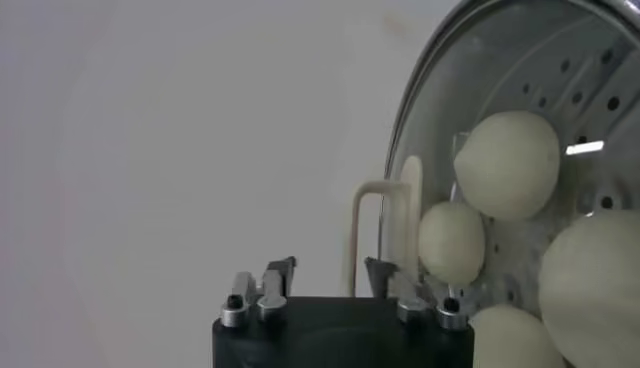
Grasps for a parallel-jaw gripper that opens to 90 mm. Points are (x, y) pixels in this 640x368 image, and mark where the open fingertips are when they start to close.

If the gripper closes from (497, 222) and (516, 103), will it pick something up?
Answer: Yes

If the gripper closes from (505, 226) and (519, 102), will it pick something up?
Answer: Yes

